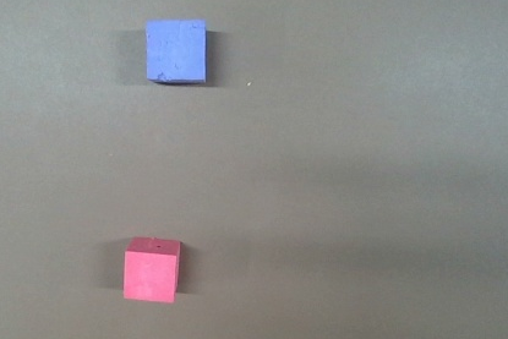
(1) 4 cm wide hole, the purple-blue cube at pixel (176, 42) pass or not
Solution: No
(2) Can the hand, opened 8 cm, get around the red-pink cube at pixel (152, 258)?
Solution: Yes
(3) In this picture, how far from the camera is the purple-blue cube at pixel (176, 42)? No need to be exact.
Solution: Approximately 49 cm.
